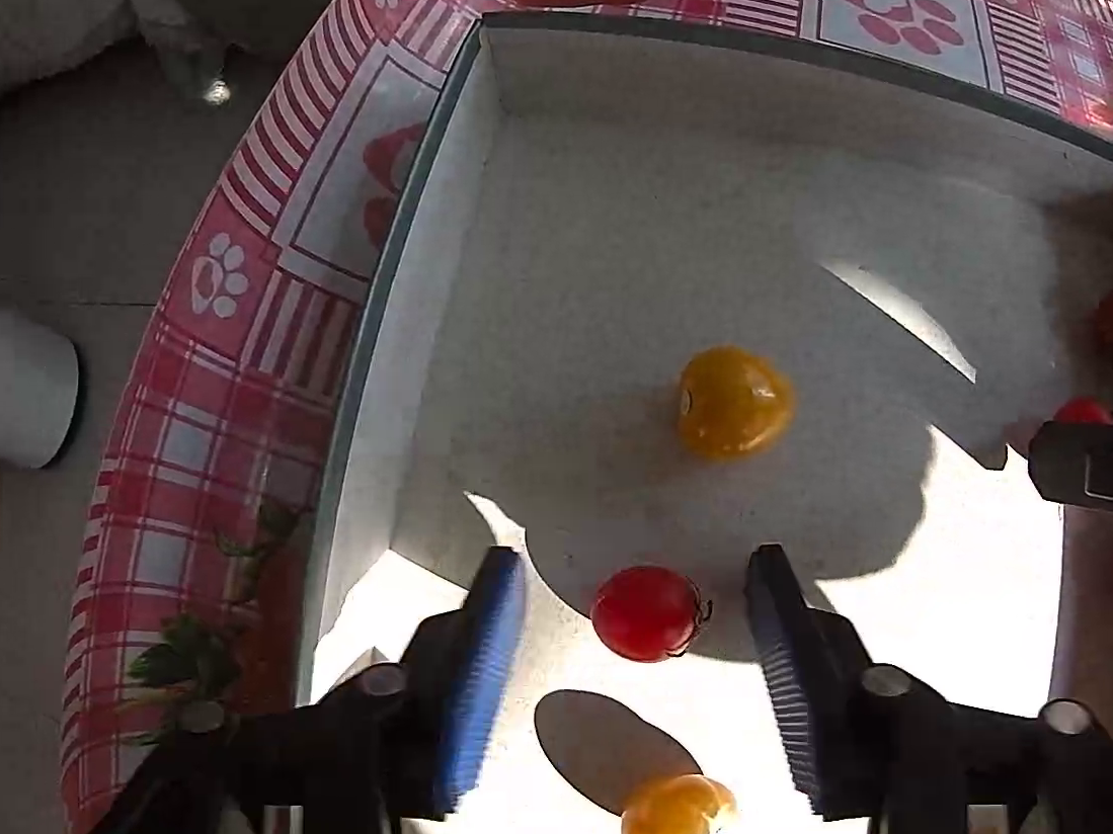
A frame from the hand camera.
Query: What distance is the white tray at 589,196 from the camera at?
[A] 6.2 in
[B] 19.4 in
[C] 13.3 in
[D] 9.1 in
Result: A
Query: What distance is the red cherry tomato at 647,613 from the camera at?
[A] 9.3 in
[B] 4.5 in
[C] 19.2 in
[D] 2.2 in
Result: B
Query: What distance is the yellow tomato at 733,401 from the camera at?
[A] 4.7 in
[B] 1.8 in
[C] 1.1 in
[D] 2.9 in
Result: A
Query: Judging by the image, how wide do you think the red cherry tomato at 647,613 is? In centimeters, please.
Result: 2.0 cm
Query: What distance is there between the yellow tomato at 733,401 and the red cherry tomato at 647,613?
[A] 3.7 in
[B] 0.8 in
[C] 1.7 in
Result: C
